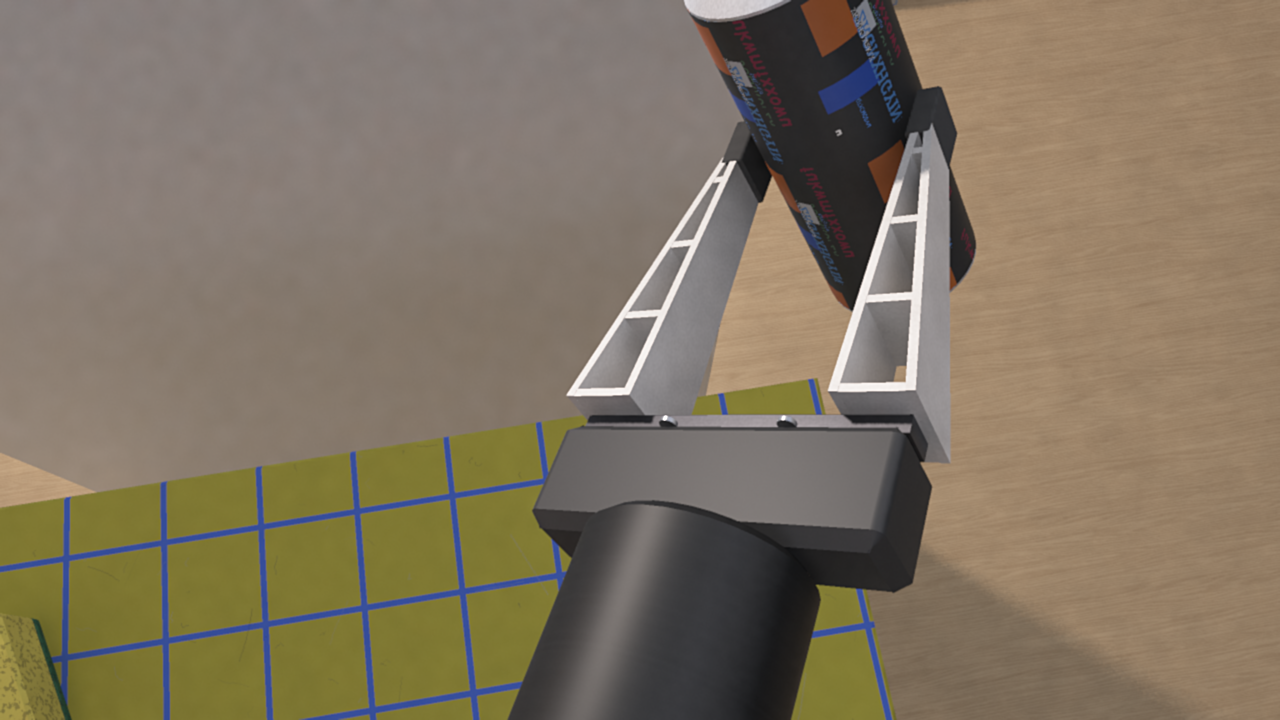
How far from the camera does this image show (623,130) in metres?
0.69

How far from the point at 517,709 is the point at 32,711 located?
0.42m

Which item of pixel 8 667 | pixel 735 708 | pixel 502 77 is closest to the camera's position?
pixel 735 708

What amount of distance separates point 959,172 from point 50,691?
138.2 centimetres

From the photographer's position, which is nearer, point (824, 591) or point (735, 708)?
point (735, 708)

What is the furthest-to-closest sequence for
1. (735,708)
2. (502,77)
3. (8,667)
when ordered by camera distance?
(502,77) > (8,667) > (735,708)

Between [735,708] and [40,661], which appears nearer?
[735,708]

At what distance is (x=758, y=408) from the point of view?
0.61 meters

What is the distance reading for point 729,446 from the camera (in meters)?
0.25

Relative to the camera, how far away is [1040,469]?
4.679 feet

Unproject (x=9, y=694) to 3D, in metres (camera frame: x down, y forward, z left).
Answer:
(0.168, 0.519, 0.316)

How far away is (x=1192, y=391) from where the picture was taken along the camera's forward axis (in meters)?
1.46

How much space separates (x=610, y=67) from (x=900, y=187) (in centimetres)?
37.5

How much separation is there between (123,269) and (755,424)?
0.65m

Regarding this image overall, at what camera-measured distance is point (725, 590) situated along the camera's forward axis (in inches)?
8.49

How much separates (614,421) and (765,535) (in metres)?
0.07

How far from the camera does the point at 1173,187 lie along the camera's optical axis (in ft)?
5.14

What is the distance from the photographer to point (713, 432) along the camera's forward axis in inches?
10.09

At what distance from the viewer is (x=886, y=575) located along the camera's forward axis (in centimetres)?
22.6

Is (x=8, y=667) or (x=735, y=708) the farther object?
(x=8, y=667)

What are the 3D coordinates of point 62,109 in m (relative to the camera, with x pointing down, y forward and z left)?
(-0.139, 0.576, 0.321)

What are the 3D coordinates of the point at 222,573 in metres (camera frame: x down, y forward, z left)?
(0.119, 0.576, 0.232)

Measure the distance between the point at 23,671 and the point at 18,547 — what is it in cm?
8.3
